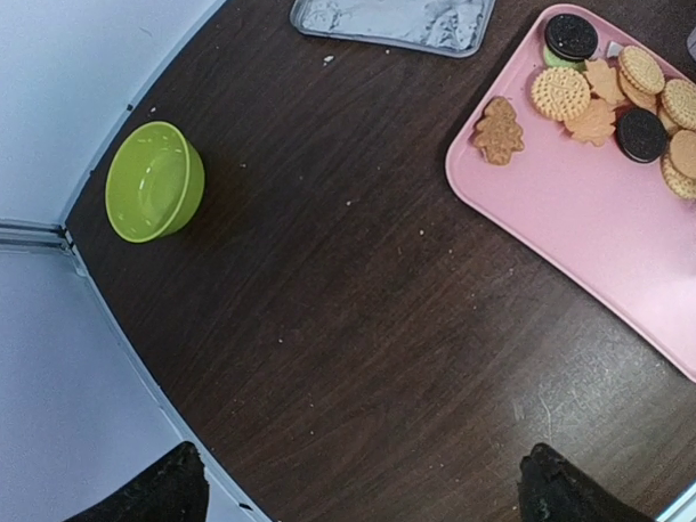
What is the distance between the camera and the surface at (333,503) (inches)? Answer in JSON.

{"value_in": 11.9}

Distance, the surface at (511,410) to the surface at (333,503) (inches)? Answer in JSON.

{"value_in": 7.1}

Checking: how far is the surface at (511,410) from my camera right now (inches)? Answer in JSON.

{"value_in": 10.5}

Looking at this photo, what's the depth of the surface at (258,58) (inches)? Answer in JSON.

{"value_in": 13.6}

